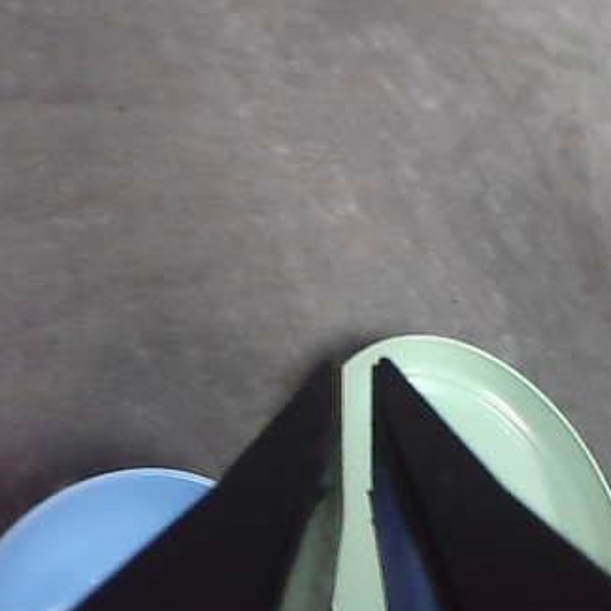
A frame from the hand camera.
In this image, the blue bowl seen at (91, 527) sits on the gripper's left.
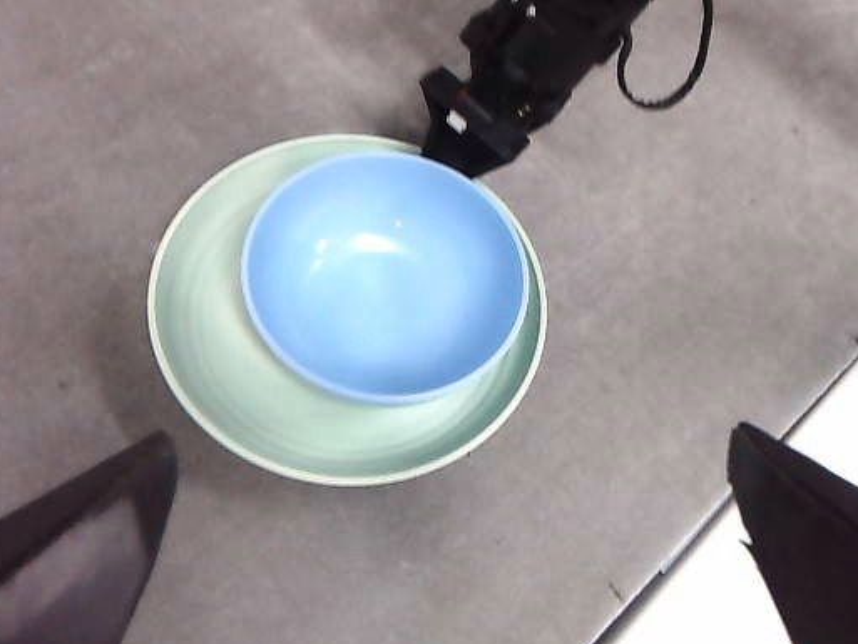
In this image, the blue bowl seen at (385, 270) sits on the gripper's left.
